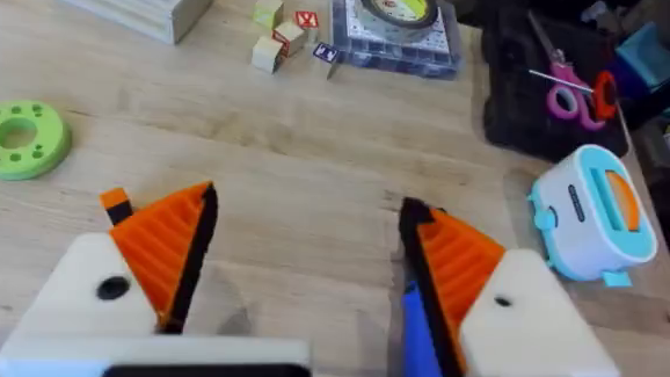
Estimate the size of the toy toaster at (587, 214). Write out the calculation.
Actual span ≈ 14.0 cm
Edges: (563, 159), (618, 285)
Apparent span = √((618 - 563)² + (285 - 159)²) = 137 px
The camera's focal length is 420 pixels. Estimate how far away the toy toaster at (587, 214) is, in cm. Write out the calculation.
Depth = focal length · actual span / apparent span = 420 · 14.0 / 137 = 42.9 cm
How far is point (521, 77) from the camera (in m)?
0.54
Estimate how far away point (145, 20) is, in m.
0.54
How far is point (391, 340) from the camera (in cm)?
41.5
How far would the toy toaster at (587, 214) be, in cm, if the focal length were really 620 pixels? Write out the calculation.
Depth = focal length · actual span / apparent span = 620 · 14.0 / 137 = 63.4 cm
